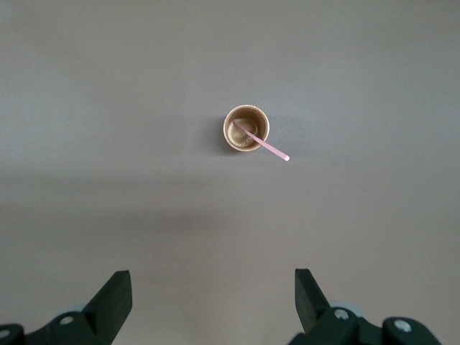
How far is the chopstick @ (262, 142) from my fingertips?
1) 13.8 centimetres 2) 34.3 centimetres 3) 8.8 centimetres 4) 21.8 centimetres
2
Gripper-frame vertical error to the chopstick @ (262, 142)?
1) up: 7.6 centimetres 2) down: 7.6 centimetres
1
